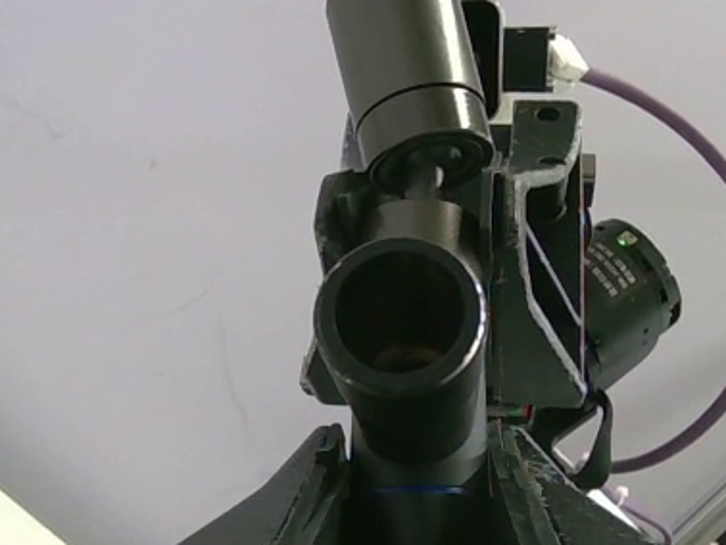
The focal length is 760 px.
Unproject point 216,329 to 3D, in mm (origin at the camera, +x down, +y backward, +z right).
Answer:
(57, -758, -144)

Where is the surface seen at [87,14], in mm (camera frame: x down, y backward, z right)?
(-232, -733, -248)

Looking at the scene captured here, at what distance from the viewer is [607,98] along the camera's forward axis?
0.70 meters

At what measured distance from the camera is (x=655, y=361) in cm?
72.2

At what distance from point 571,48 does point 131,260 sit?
1.820 ft

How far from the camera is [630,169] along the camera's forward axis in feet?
2.31

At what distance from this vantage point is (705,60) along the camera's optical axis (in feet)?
2.28

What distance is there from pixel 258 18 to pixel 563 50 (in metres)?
0.49

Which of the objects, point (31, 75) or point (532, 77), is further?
point (31, 75)

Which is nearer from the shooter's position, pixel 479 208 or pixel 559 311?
pixel 479 208

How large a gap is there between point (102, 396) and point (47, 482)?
0.364 ft

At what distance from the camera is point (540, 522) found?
89 millimetres

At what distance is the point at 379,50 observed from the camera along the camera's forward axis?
14.6 centimetres

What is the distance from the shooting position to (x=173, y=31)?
73.0 centimetres

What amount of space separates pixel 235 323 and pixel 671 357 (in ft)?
1.42

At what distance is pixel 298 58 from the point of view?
72.5cm

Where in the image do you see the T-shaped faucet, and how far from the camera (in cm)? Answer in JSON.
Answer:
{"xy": [400, 321], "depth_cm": 11.9}

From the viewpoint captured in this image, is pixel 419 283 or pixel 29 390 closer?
pixel 419 283
